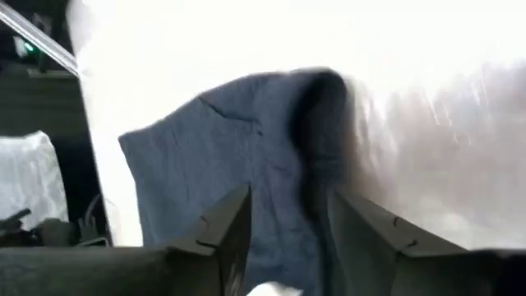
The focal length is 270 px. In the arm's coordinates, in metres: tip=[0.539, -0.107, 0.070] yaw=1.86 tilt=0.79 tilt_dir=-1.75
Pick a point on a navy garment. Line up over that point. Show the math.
Navy garment: at (255, 134)
Going straight down, the gripper lands at: (352, 178)
Error right in the image ≈ -0.063 m
Error up in the image ≈ 0.026 m
Image right, in the arm's axes = (cos(yaw), sin(yaw)) = (cos(1.86), sin(1.86)) = (-0.285, 0.958)
Image up, in the arm's axes = (-sin(yaw), cos(yaw)) = (-0.958, -0.285)
Move = error right × image right + error up × image up = -0.063 × (-0.285, 0.958) + 0.026 × (-0.958, -0.285) = (-0.007, -0.068) m
New position = tip + move = (0.539, -0.107) + (-0.007, -0.068) = (0.532, -0.175) m
Length of the move = √((-0.007)² + (-0.068)²) = 0.068 m
Lined up before the move (within 0.02 m)? 0.068 ≥ 0.02, so no
